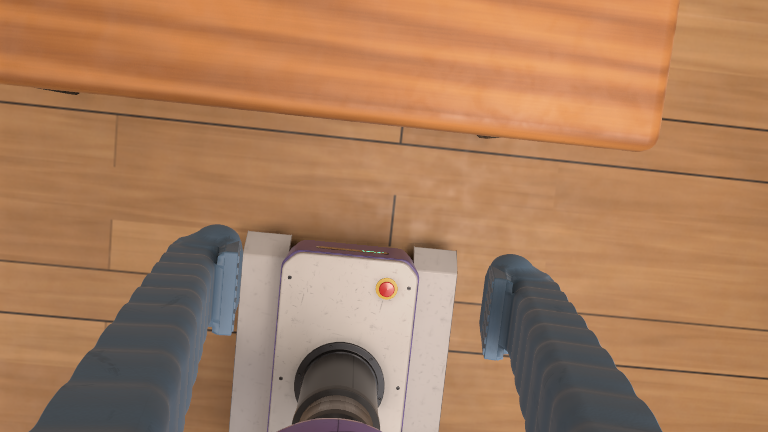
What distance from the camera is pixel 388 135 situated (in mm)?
1495

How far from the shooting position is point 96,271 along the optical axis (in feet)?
4.931

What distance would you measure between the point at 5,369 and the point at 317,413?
980 millimetres

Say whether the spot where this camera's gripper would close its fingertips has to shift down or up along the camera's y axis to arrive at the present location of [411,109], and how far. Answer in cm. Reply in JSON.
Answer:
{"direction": "up", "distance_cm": 15.9}

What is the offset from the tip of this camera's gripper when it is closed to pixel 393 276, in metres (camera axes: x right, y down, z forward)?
(0.031, 0.094, 0.992)

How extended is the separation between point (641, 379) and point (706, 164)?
0.587 meters

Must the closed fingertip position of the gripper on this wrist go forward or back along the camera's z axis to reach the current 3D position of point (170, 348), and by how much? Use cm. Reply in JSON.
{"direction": "back", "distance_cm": 15.1}

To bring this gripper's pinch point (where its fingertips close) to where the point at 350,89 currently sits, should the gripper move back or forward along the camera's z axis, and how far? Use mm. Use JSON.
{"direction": "forward", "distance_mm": 388}

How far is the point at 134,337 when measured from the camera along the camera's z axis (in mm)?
151

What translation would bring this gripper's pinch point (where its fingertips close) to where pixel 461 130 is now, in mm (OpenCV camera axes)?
(102, -137, 409)

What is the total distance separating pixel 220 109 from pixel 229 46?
0.828m

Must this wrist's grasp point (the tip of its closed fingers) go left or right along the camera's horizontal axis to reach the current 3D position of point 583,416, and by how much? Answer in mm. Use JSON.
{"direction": "right", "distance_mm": 55}

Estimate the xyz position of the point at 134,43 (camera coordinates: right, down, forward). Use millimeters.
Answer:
(-279, -193, 673)

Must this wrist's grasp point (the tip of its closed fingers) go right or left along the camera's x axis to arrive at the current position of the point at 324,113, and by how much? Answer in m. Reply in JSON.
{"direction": "left", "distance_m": 0.059}

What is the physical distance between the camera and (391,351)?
4.304 ft

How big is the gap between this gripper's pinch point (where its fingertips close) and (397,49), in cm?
44.7

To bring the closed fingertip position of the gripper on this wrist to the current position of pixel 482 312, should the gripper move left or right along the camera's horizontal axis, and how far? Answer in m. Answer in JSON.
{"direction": "right", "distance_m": 0.060}

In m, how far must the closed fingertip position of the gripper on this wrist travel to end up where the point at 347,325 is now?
1.023

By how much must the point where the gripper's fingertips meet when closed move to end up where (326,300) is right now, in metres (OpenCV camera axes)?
(-0.113, 0.146, 0.992)

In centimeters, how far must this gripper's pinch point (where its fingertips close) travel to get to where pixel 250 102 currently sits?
44.6
